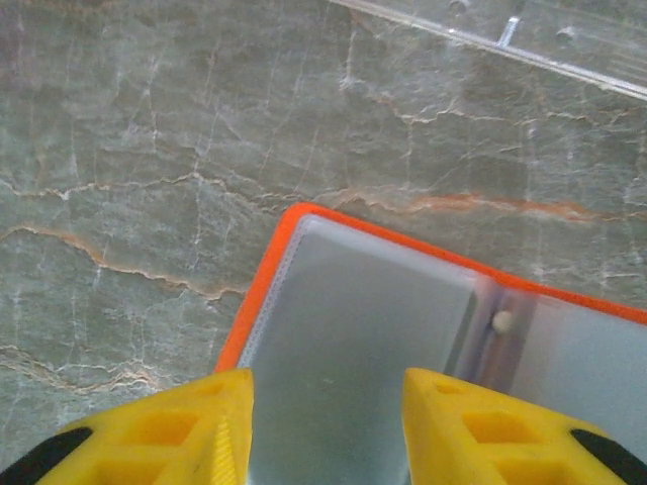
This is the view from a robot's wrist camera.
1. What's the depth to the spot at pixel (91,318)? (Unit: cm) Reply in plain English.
The camera is separated from the spot at pixel (91,318) by 13.2 centimetres.
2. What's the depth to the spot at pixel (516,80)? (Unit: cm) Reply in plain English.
The camera is separated from the spot at pixel (516,80) by 13.1 centimetres.
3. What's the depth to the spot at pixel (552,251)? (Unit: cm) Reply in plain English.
The camera is separated from the spot at pixel (552,251) by 12.0 centimetres.
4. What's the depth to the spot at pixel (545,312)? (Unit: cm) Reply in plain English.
The camera is separated from the spot at pixel (545,312) by 11.5 centimetres.
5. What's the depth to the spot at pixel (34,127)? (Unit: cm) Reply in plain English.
The camera is separated from the spot at pixel (34,127) by 14.8 centimetres.
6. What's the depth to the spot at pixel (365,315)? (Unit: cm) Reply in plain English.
The camera is separated from the spot at pixel (365,315) by 12.1 centimetres.
